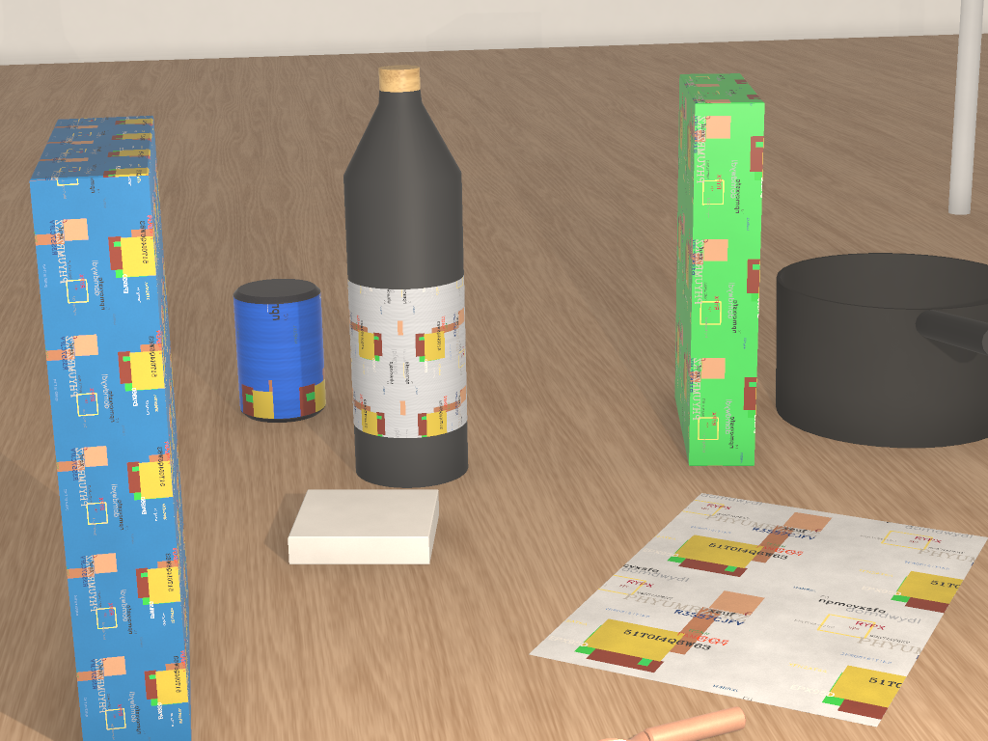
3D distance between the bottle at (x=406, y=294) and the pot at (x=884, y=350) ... 1.3ft
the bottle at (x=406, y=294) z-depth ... 4.1ft
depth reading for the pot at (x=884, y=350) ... 4.4ft
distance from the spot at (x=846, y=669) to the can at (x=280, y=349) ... 2.0ft
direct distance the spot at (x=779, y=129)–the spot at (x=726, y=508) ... 6.0ft
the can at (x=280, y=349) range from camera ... 4.7ft
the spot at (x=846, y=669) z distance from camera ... 3.3ft
